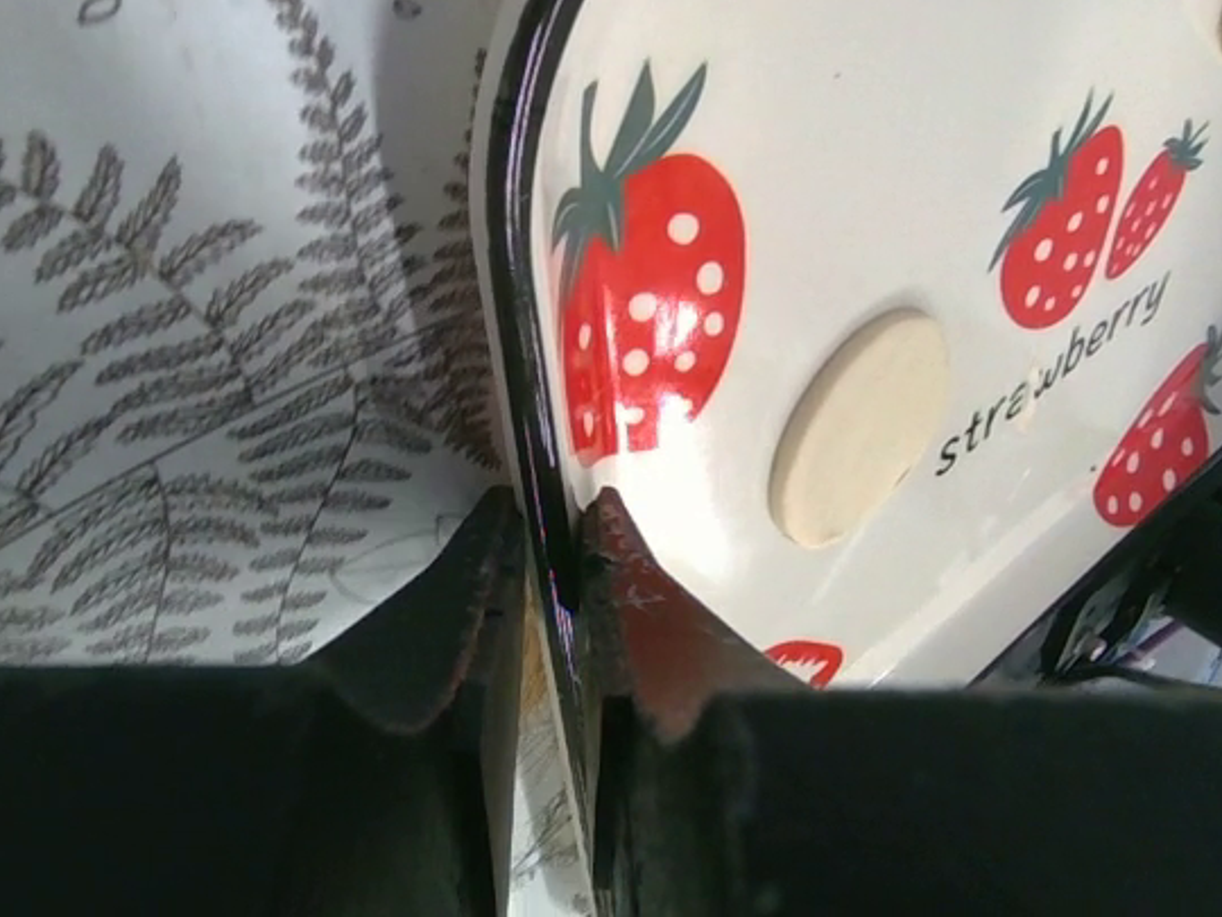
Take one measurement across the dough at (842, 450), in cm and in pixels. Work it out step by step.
Actual size ≈ 5.4 cm
Edge pixels: (783, 530), (938, 323)
Size in pixels = √((938 − 783)² + (530 − 323)²) = 259 px
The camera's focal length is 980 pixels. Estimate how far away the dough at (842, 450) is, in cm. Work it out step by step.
Depth = focal length × actual size ÷ size in pixels = 980 × 5.4 ÷ 259 = 20.4 cm
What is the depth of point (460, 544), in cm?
11.4
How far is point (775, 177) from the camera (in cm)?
15.2
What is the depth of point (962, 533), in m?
0.276
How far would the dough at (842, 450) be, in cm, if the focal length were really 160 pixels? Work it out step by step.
Depth = focal length × actual size ÷ size in pixels = 160 × 5.4 ÷ 259 = 3.3 cm
